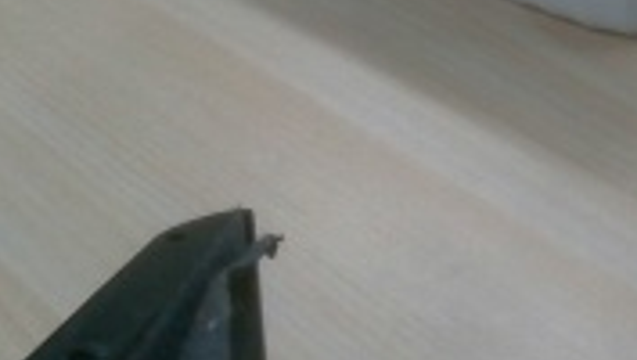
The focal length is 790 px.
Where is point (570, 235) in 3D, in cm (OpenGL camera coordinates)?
(5.6, -1.2, -16.6)

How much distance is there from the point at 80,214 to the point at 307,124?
6.2 cm

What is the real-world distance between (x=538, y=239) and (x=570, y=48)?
0.06m

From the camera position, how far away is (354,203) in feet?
0.62

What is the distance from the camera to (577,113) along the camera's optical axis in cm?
18.3

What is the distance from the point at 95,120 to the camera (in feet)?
0.77

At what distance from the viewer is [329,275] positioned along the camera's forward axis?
0.18 meters

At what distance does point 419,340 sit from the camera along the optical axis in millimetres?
164

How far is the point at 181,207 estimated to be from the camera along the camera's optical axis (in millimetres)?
206

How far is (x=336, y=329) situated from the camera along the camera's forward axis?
0.565 feet

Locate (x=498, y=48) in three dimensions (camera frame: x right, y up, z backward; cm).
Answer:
(4.8, 3.5, -20.3)

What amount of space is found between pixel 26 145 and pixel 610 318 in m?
0.17

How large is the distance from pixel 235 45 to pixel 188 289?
0.16 metres

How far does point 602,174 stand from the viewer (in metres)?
0.17

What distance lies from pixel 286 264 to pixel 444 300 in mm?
39

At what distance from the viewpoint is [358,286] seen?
6.94 inches

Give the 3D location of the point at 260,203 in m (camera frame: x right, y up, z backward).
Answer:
(-0.013, -0.006, -0.199)
